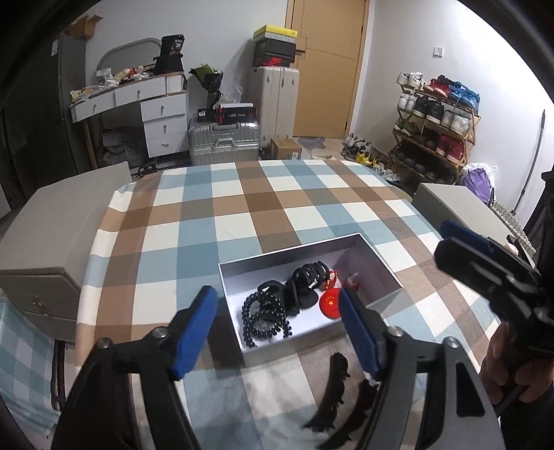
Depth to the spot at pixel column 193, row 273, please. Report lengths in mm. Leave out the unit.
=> 272
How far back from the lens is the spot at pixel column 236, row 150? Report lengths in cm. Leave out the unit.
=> 132.3
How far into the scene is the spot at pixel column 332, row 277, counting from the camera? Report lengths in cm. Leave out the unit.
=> 26.4
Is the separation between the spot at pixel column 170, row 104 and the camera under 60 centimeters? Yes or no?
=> no
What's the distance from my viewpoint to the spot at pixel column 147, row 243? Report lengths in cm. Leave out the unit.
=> 30.2
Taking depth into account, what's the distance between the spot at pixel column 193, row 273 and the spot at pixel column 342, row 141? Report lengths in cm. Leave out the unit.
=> 243.6
